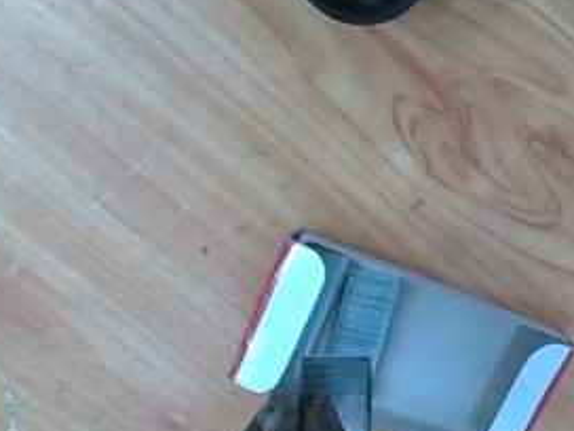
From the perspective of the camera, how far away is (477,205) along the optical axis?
0.612ft

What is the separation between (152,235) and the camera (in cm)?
19.4

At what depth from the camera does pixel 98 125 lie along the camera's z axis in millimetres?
187

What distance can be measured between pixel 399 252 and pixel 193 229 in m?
0.048

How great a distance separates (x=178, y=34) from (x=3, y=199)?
5.6 centimetres

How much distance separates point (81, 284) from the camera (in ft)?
0.650

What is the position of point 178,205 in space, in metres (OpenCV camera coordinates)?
(-0.025, -0.002, 0.191)

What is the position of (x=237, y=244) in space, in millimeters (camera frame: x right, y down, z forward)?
(-11, 7, 193)

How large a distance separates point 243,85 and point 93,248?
0.171 ft

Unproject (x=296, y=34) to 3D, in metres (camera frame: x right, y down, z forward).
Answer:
(0.002, -0.038, 0.179)

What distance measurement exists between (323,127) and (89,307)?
2.80 inches

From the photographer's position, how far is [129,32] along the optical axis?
18.1 centimetres

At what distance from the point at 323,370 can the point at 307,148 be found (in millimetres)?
55

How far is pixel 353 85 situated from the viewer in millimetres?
181

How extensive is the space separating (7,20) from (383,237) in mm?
94

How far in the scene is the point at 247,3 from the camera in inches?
7.02

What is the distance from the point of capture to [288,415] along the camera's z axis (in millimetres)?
129

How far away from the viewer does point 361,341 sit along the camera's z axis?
0.196 metres
